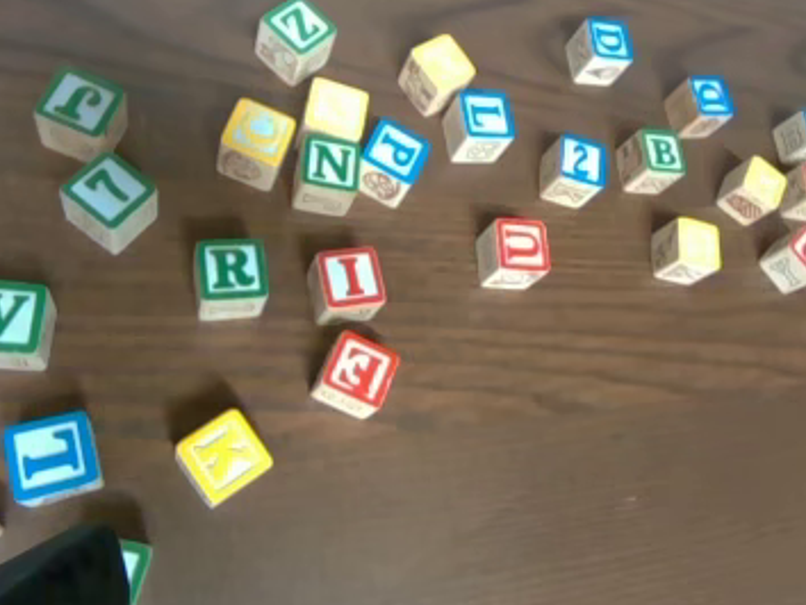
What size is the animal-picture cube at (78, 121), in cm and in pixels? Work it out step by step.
Actual span ≈ 4.0 cm
Edges: (64, 152), (101, 77)
Apparent span = √((101 − 64)² + (152 − 77)²) = 84 px
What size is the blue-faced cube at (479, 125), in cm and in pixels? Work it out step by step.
Actual span ≈ 4.2 cm
Edges: (479, 89), (479, 162)
Apparent span = 162 − 89 = 73 px
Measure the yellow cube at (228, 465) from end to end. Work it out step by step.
Actual span ≈ 3.0 cm
Edges: (203, 428), (243, 487)
Apparent span = √((243 − 203)² + (487 − 428)²) = 71 px
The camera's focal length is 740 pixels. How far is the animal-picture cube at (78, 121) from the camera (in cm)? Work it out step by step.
Depth = focal length × actual span / apparent span = 740 × 4.0 / 84 = 35.2 cm
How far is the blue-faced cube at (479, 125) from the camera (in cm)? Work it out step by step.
Depth = focal length × actual span / apparent span = 740 × 4.2 / 73 = 42.6 cm
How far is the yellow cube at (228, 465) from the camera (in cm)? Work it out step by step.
Depth = focal length × actual span / apparent span = 740 × 3.0 / 71 = 31.3 cm
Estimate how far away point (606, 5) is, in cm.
53.7
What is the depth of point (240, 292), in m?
0.340
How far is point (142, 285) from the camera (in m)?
0.353
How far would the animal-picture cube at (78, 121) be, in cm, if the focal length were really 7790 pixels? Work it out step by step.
Depth = focal length × actual span / apparent span = 7790 × 4.0 / 84 = 371.0 cm
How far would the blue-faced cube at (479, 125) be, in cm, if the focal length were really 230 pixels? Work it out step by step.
Depth = focal length × actual span / apparent span = 230 × 4.2 / 73 = 13.2 cm
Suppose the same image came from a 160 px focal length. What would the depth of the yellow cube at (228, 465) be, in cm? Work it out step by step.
Depth = focal length × actual span / apparent span = 160 × 3.0 / 71 = 6.8 cm
